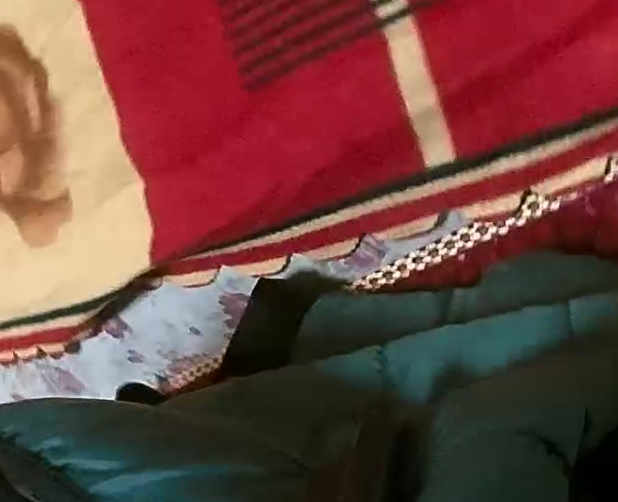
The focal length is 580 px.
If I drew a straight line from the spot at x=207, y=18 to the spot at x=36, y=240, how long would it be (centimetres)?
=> 17.8
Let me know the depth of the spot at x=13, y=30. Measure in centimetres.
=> 27.1
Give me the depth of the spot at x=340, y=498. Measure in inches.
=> 3.5
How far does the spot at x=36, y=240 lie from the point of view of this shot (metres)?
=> 0.325
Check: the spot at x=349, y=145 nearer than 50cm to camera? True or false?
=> true
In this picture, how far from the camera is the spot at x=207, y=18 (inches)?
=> 9.1
